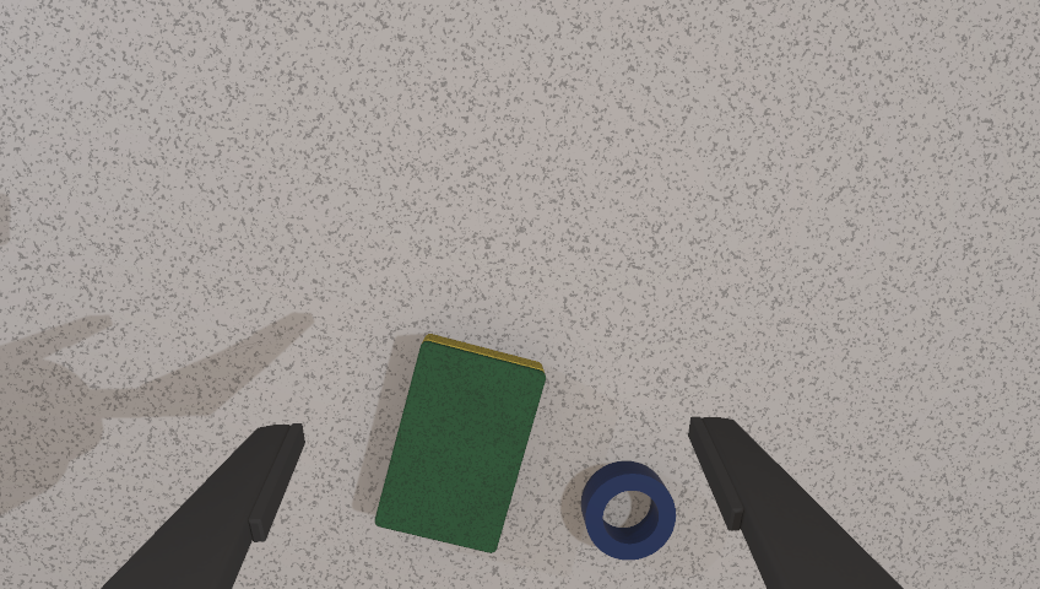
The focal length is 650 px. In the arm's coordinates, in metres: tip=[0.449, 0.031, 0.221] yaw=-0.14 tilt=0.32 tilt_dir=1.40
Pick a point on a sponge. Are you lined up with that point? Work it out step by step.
Sponge: pixel (460, 443)
Where the gripper would land: (493, 298)
Offset right in the image ≈ -0.020 m
Offset up in the image ≈ -0.075 m
Image right, in the arm's axes = (cos(yaw), sin(yaw)) = (cos(-0.14), sin(-0.14)) = (0.990, -0.140)
Image up, in the arm's axes = (-sin(yaw), cos(yaw)) = (0.140, 0.990)
Move = offset right × image right + offset up × image up = -0.020 × (0.990, -0.140) + (-0.075) × (0.140, 0.990) = (-0.030, -0.071) m
New position = tip + move = (0.449, 0.031) + (-0.030, -0.071) = (0.419, -0.040) m
Distance to move = √((-0.030)² + (-0.071)²) = 0.077 m
Lined up (within 0.02 m)? 0.077 ≥ 0.02, so no
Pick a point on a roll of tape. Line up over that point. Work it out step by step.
Roll of tape: pixel (637, 534)
Where the gripper would land: (493, 298)
Offset right in the image ≈ 0.081 m
Offset up in the image ≈ -0.139 m
Image right, in the arm's axes = (cos(yaw), sin(yaw)) = (cos(-0.14), sin(-0.14)) = (0.990, -0.140)
Image up, in the arm's axes = (-sin(yaw), cos(yaw)) = (0.140, 0.990)
Move = offset right × image right + offset up × image up = 0.081 × (0.990, -0.140) + (-0.139) × (0.140, 0.990) = (0.061, -0.149) m
New position = tip + move = (0.449, 0.031) + (0.061, -0.149) = (0.510, -0.118) m
Distance to move = √(0.061² + (-0.149)²) = 0.161 m
Lined up already (within 0.02 m)? 0.161 ≥ 0.02, so no
